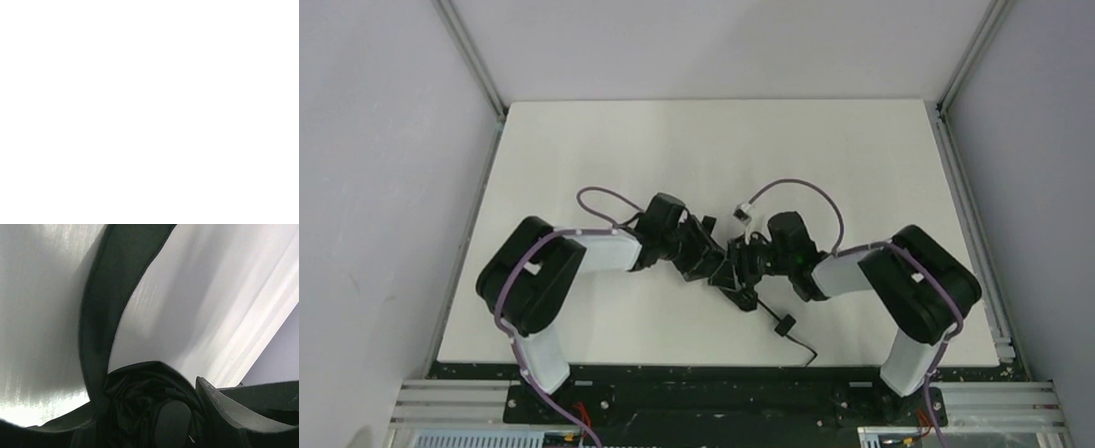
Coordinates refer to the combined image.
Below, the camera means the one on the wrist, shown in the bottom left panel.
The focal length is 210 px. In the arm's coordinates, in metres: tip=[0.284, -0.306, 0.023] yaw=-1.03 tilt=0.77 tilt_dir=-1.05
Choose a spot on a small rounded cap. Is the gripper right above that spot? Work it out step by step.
Small rounded cap: pixel (172, 426)
Where the gripper would land: (142, 363)
Gap right in the image ≈ -0.029 m, after correcting for the viewing angle (in raw pixels, the point is right of the landing spot)
Gap up in the image ≈ 0.039 m, after correcting for the viewing angle (in raw pixels, the point is below the landing spot)
Image right, in the arm's axes = (cos(yaw), sin(yaw)) = (cos(-1.03), sin(-1.03)) = (0.515, -0.857)
Image up, in the arm's axes = (-sin(yaw), cos(yaw)) = (0.857, 0.515)
Move = gap right × image right + gap up × image up = -0.029 × (0.515, -0.857) + 0.039 × (0.857, 0.515) = (0.018, 0.045) m
New position = tip + move = (0.284, -0.306) + (0.018, 0.045) = (0.302, -0.261) m
Length of the move = √(0.018² + 0.045²) = 0.048 m
Lined up (within 0.02 m)? 0.048 ≥ 0.02, so no
